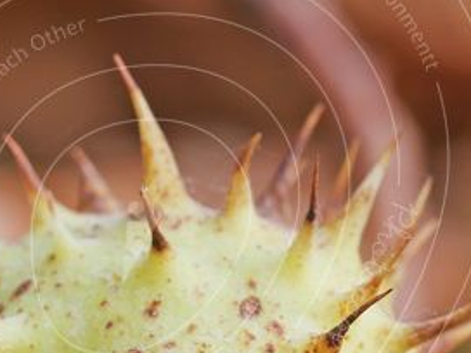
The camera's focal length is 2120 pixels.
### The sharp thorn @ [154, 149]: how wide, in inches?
0.1 inches

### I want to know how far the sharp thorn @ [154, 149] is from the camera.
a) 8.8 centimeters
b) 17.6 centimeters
b

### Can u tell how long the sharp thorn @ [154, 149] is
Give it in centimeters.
1.4 centimeters

